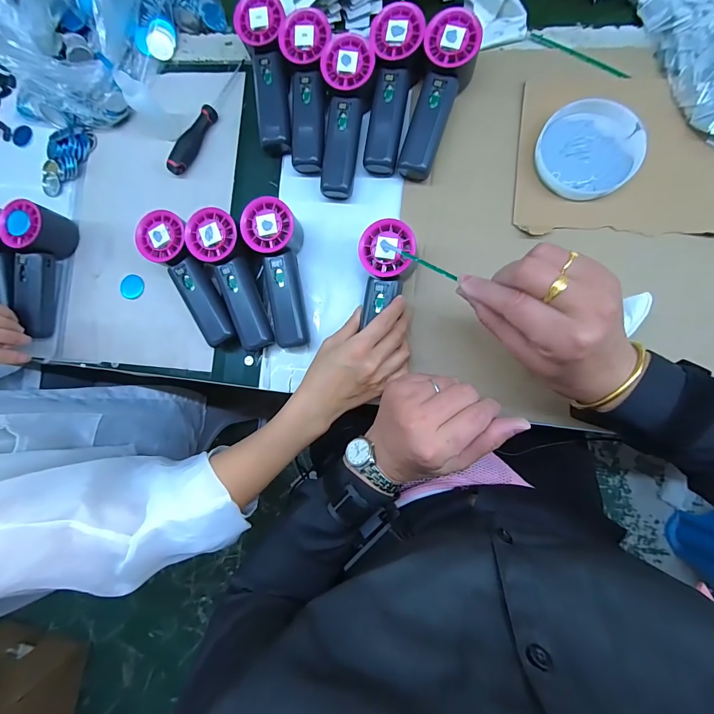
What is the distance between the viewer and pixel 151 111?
43.6 centimetres

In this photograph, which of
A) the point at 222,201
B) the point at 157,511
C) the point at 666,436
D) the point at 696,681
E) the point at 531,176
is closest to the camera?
the point at 696,681

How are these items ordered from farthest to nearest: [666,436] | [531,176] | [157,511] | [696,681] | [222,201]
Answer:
[222,201] > [531,176] > [157,511] > [666,436] > [696,681]

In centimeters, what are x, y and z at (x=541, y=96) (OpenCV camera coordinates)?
(20.2, -28.6, 38.2)

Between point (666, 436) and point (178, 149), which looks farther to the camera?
point (178, 149)

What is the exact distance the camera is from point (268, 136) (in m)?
0.40

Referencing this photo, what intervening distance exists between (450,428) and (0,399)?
0.50 metres

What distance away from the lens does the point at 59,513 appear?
30.8 cm

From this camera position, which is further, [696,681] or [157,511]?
[157,511]

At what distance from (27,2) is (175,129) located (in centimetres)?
22.2

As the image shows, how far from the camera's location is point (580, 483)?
46.4 cm

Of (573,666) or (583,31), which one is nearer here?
(573,666)

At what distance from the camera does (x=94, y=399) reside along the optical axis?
503 mm

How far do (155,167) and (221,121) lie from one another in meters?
0.10

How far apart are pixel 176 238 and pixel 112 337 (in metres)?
0.16

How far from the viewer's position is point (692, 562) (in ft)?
3.05

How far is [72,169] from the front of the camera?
0.45 m

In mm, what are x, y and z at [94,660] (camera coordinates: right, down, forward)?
(-835, 965, 1132)

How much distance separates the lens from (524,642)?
18.9 centimetres

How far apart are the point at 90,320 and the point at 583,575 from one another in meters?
0.56

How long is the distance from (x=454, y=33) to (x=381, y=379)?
14.01 inches

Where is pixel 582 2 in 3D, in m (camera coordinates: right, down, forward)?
(0.261, -0.412, 0.404)

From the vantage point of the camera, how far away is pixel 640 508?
3.293 feet
